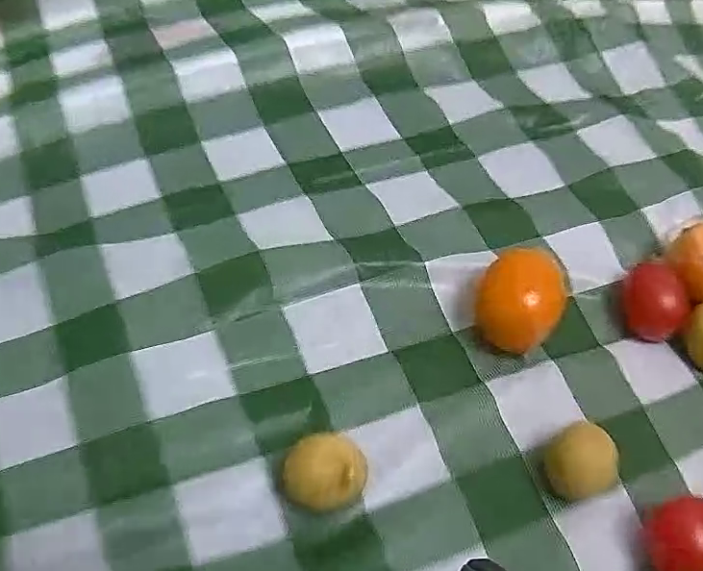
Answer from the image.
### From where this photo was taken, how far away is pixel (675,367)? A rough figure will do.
28 centimetres.

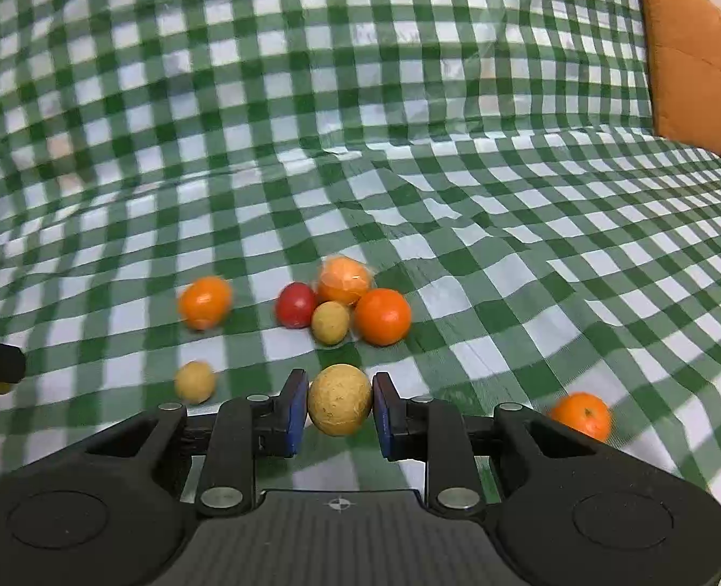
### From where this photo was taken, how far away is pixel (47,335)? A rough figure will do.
26 centimetres.

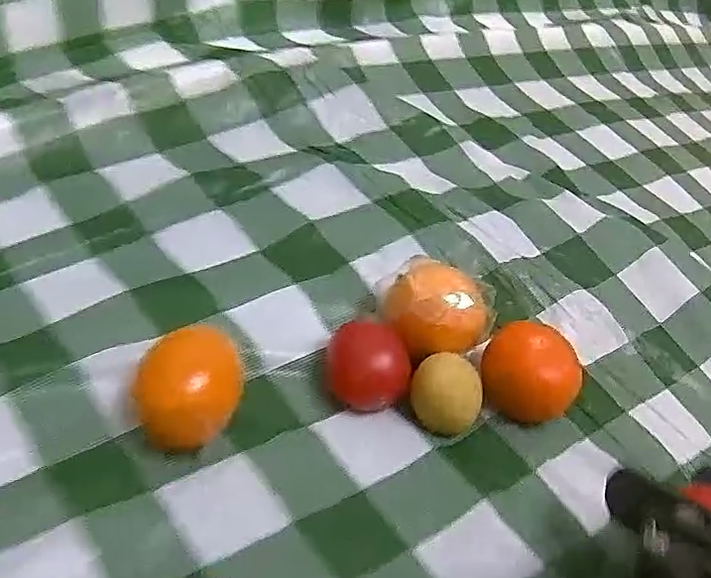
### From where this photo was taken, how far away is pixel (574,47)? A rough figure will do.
55 centimetres.

